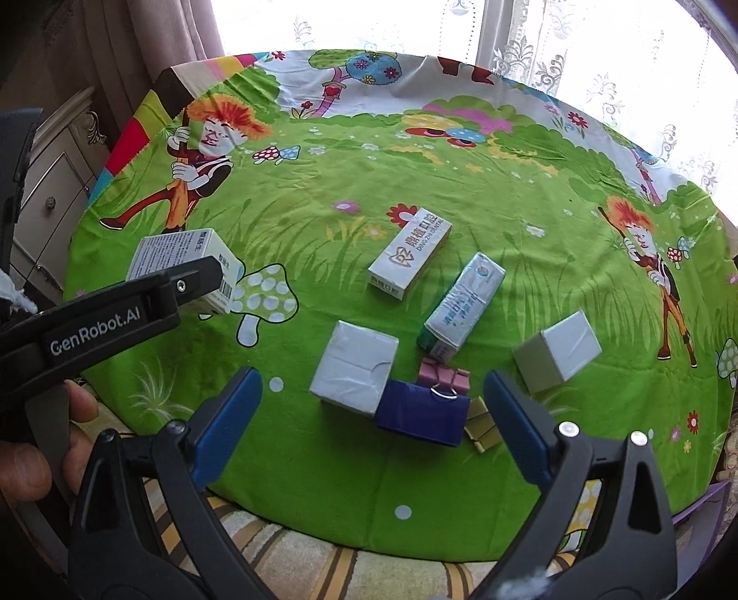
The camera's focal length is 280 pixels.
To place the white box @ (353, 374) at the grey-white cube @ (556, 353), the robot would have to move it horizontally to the right in the image.
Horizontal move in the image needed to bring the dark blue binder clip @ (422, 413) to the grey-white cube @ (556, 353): right.
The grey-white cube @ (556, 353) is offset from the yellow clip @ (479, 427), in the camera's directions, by 4.3cm right, 4.5cm up and 0.9cm back.
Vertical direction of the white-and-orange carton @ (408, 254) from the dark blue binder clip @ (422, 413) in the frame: up
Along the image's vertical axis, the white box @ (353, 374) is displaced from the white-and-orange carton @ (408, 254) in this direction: down.
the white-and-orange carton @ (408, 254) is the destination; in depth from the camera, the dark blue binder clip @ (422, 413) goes farther
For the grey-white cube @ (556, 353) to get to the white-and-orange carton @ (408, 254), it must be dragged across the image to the left.
